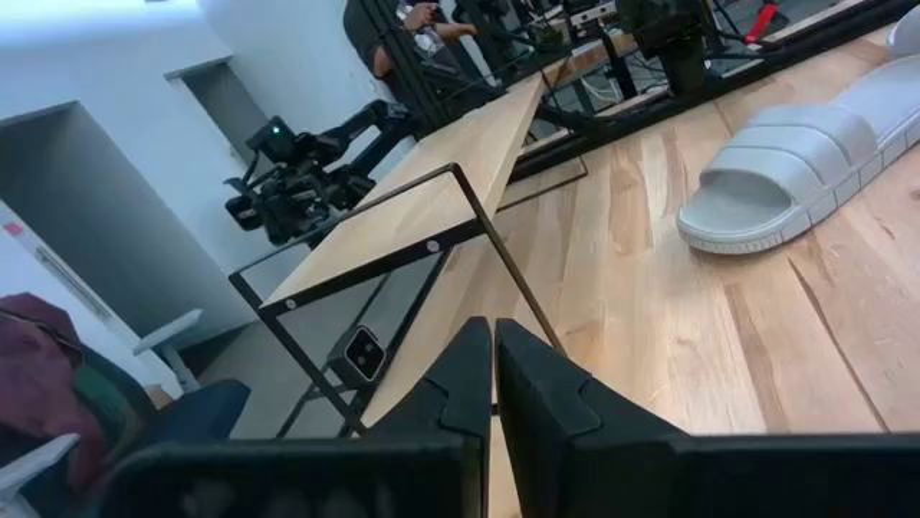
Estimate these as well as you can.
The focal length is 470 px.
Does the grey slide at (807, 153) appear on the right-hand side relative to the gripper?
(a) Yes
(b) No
a
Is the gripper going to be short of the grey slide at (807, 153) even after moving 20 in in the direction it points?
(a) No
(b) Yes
a
